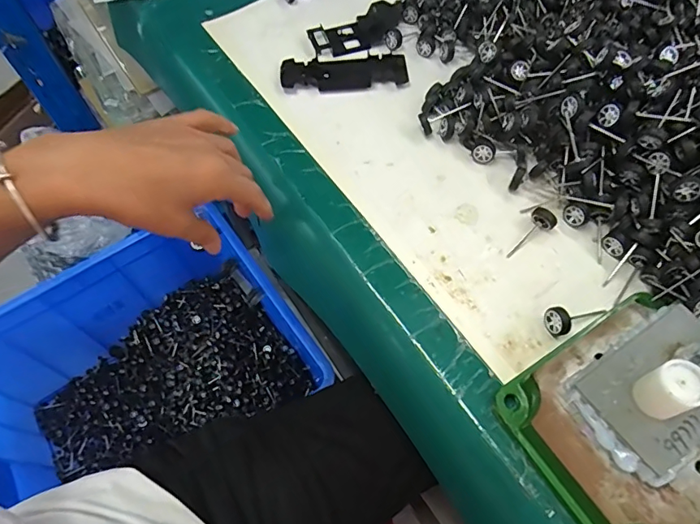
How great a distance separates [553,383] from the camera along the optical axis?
11.49 inches

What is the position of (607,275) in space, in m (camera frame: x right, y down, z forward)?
(0.195, 0.010, 0.360)

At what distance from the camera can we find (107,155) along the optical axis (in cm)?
28.7

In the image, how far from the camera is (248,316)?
1051 millimetres

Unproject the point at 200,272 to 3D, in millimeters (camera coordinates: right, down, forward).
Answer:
(-344, 23, 1093)

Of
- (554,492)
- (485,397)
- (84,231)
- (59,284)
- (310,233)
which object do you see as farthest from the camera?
(84,231)

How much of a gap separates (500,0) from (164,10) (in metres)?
0.376

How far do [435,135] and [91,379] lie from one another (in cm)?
102.3

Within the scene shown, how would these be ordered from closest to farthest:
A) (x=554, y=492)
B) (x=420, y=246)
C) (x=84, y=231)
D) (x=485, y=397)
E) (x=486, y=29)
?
(x=554, y=492) → (x=485, y=397) → (x=420, y=246) → (x=486, y=29) → (x=84, y=231)

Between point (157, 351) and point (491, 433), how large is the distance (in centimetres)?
88.9

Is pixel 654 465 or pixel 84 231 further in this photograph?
pixel 84 231

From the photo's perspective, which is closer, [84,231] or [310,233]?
[310,233]

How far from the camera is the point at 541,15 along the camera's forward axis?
18.77 inches

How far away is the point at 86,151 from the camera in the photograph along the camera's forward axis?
28.6 centimetres

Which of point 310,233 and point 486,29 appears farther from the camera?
point 486,29

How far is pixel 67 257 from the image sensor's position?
1030mm

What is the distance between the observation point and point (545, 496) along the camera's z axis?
28.9cm

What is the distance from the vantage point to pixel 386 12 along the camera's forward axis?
20.19 inches

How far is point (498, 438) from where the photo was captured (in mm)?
308

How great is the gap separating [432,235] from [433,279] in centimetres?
4.0

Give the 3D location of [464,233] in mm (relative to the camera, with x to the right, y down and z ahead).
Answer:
(93, -23, 385)

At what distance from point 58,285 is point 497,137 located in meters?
0.839

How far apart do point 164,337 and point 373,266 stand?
80.6cm
